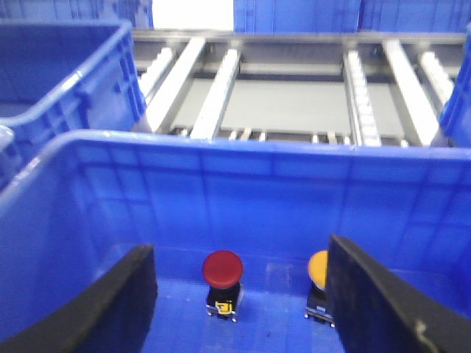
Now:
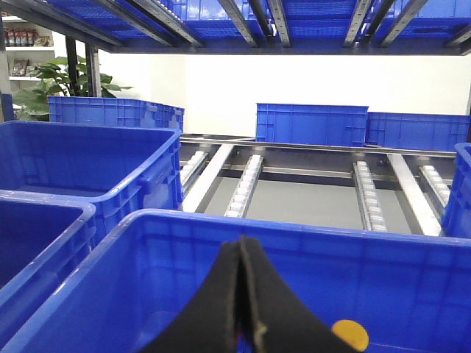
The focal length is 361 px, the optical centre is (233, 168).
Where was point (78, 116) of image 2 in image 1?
[25, 13]
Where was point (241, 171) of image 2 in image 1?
[215, 71]
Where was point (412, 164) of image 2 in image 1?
[410, 53]
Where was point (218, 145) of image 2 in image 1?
[188, 41]
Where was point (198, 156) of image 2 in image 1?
[164, 55]
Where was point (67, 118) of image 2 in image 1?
[14, 17]
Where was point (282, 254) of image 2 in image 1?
[250, 179]
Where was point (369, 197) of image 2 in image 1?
[359, 95]
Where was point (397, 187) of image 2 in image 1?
[392, 80]
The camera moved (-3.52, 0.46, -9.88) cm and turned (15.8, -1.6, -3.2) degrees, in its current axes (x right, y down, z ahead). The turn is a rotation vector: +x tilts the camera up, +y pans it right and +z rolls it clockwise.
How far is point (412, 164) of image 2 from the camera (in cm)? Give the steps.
In image 1: (410, 53)
Lens distortion: small
Without the rotation = (410, 53) rotated by (-15.8, 1.6, 3.2) degrees = (418, 165)
Shift in x = 418 − 412 = 6 px, too small to triangulate
Depth by eye ≈ 101.8 cm
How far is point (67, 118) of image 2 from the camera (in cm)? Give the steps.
In image 1: (14, 17)
Lens distortion: small
Without the rotation = (14, 17) rotated by (-15.8, 1.6, 3.2) degrees = (48, 115)
Shift in x = 48 − 67 = -19 px
Pixels from centre = 48 − 233 = -185 px
Depth = (focal length × move right − pixels from centre × move ahead) ÷ shift = (361 × (-3.52) − (-185) × (-9.88)) ÷ (-19) = (-1270.72 − 1827.8) ÷ (-19) = -3098.52 ÷ (-19) = 163.1 cm
